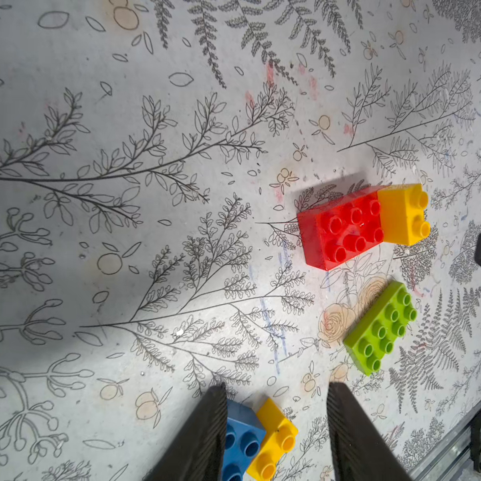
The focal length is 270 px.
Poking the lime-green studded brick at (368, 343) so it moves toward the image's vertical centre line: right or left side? right
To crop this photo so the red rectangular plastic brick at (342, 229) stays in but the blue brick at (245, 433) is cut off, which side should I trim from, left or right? left
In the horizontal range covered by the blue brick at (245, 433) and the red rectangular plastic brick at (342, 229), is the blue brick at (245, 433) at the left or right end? left
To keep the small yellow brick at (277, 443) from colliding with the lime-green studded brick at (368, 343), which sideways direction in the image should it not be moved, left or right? right
